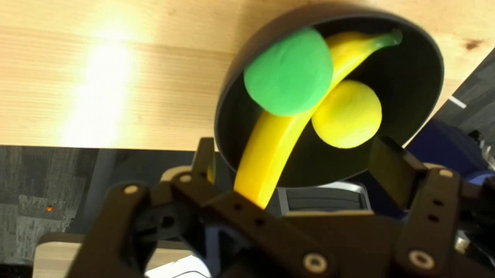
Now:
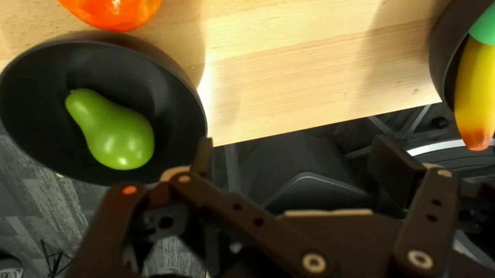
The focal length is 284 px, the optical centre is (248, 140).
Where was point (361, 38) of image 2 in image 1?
[146, 51]
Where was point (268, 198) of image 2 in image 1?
hidden
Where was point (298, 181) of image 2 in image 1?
hidden
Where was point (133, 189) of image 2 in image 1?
on the gripper
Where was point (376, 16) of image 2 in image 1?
[162, 28]
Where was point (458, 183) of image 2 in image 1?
on the gripper
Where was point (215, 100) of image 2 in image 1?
out of view
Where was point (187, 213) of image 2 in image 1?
on the gripper
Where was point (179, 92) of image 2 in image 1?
out of view
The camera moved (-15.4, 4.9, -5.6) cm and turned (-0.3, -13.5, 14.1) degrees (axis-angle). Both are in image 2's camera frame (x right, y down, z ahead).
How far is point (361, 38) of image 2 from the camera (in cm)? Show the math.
In image 1: (146, 51)
Lens distortion: small
Corrected for the turn = (146, 51) rotated by (0.3, 13.5, -14.1) degrees = (199, 73)
Parallax in x = 199 - 361 = -162 px
Pixels from centre = 199 - 248 = -49 px
Depth = (focal length · move right - pixels from centre · move ahead) / parallax = (284 · (-15.4) - (-49) · (-5.6)) / (-162) = (-4373.6 - 274.4) / (-162) = -4648 / (-162) = 28.7 cm
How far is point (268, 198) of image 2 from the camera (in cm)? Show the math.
In image 1: hidden, so can't triangulate
Estimated depth ≈ 100.1 cm
